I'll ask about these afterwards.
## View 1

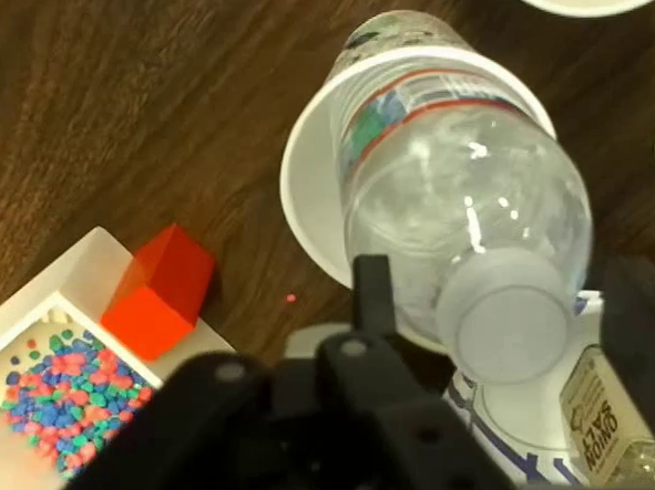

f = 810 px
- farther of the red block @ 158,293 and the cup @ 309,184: the red block
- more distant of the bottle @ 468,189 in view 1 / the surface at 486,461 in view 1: the bottle @ 468,189 in view 1
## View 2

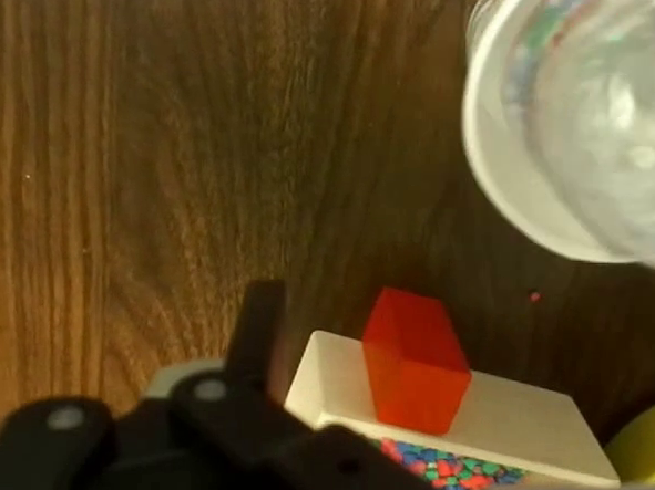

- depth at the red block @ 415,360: 30.5 centimetres
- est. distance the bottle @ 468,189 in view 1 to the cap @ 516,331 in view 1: 3.5 centimetres
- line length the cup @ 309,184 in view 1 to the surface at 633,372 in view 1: 13.4 centimetres
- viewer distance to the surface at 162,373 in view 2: 15.5 centimetres
